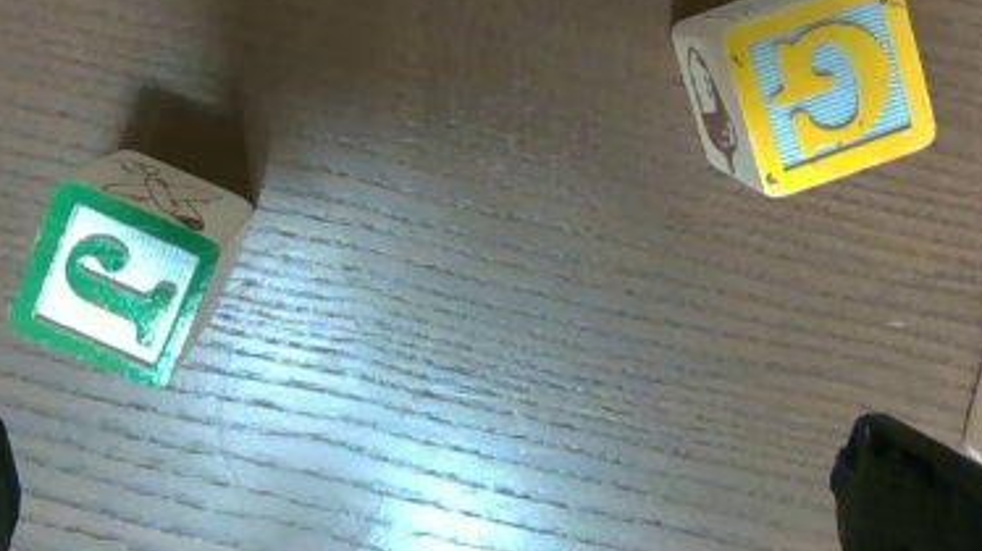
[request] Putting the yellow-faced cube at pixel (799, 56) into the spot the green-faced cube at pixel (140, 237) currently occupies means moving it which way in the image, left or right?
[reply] left
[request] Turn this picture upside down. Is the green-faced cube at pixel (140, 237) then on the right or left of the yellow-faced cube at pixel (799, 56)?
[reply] right
